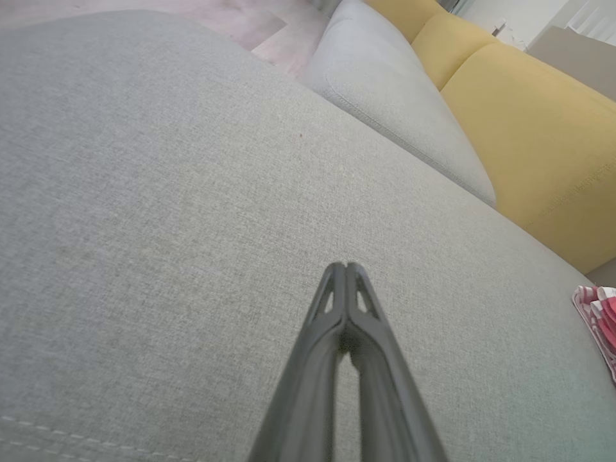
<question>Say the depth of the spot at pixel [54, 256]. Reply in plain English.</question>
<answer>Roughly 0.154 m from the viewpoint.</answer>
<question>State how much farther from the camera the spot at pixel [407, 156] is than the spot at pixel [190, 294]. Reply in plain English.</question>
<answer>Estimated 0.276 m.</answer>
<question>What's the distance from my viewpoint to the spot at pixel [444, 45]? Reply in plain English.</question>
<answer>Roughly 1.644 m.</answer>
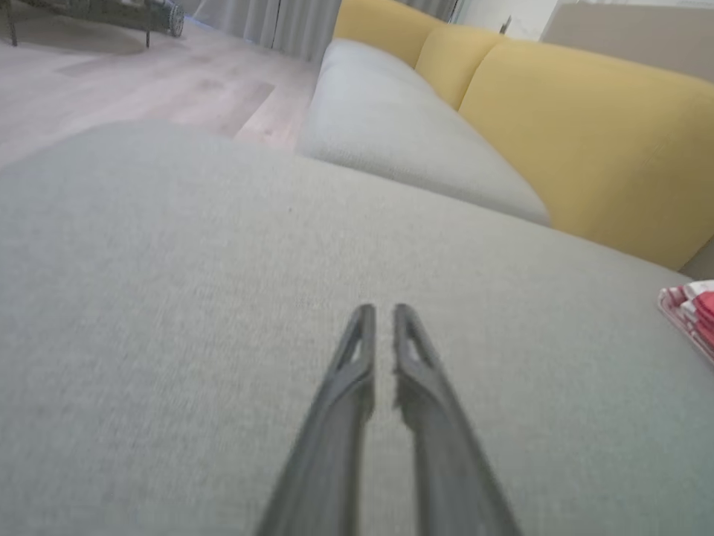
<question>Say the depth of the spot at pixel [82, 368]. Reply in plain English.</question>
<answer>Roughly 0.183 m from the viewpoint.</answer>
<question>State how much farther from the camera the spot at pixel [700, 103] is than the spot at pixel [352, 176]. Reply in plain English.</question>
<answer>Estimated 0.137 m.</answer>
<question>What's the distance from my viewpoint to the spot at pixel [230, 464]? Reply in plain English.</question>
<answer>Roughly 0.171 m.</answer>
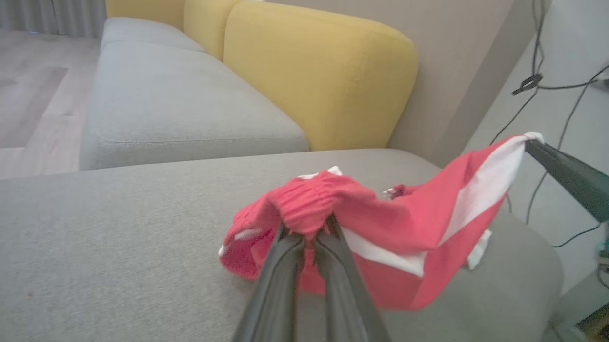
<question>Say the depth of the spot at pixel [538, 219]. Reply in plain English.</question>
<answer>Roughly 0.641 m from the viewpoint.</answer>
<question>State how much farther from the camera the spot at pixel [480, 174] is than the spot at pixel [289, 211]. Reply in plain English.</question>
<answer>Estimated 0.118 m.</answer>
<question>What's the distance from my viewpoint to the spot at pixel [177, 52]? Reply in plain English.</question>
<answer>Roughly 1.091 m.</answer>
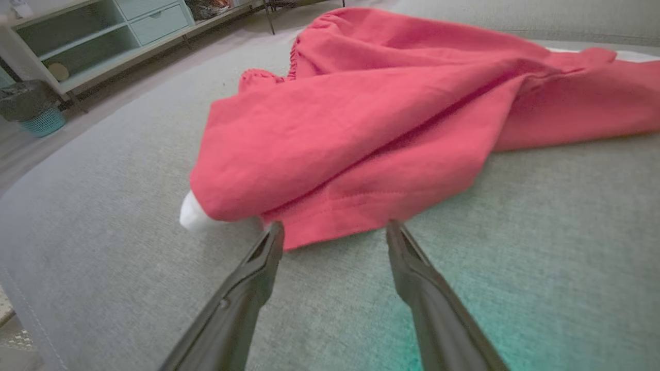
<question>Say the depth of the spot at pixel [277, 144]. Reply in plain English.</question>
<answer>Roughly 0.125 m from the viewpoint.</answer>
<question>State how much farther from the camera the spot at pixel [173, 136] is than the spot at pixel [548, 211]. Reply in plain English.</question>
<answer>Estimated 0.149 m.</answer>
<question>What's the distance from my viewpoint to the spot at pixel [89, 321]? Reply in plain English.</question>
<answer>Roughly 0.154 m.</answer>
